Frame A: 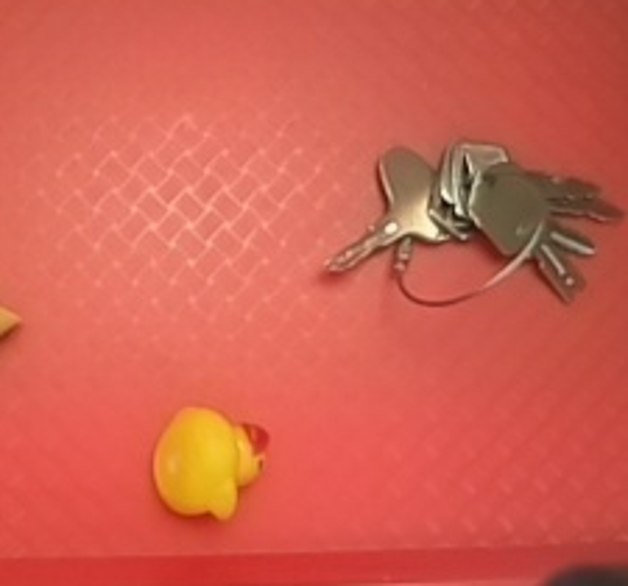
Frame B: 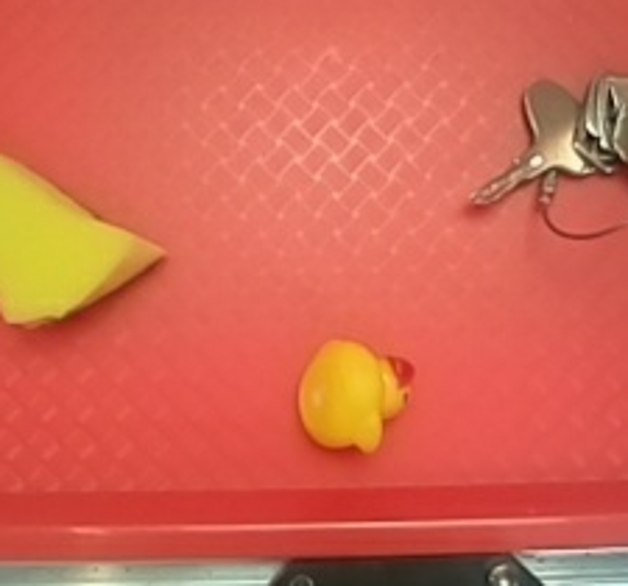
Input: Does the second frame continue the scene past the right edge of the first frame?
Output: no
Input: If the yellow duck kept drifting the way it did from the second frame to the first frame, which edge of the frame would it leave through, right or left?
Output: left
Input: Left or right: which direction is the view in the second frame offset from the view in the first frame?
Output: left
